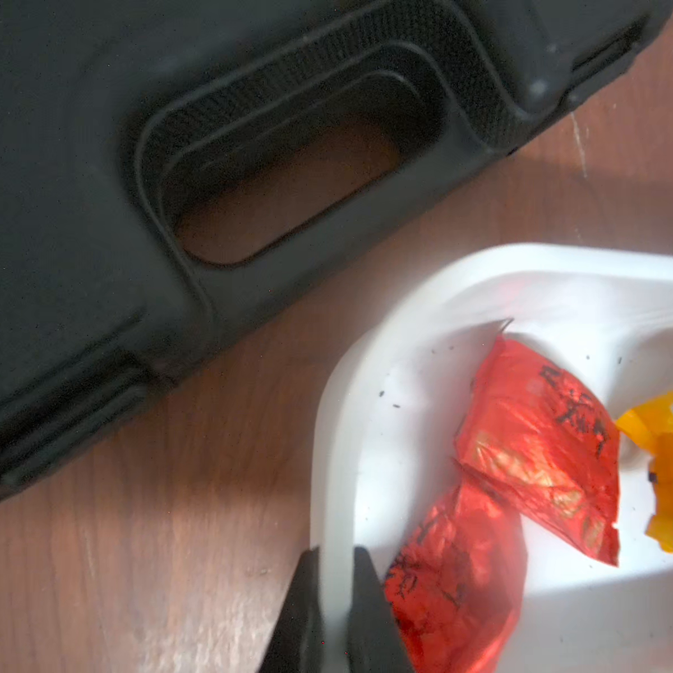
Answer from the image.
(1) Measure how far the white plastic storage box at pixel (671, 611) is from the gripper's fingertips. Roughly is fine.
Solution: 7in
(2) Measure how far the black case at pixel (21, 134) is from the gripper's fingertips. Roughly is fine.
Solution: 4in
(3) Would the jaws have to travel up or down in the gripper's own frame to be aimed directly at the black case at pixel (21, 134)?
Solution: up
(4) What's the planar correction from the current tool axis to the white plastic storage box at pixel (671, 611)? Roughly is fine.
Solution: right 6in and down 4in
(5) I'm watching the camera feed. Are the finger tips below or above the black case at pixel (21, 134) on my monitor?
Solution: below
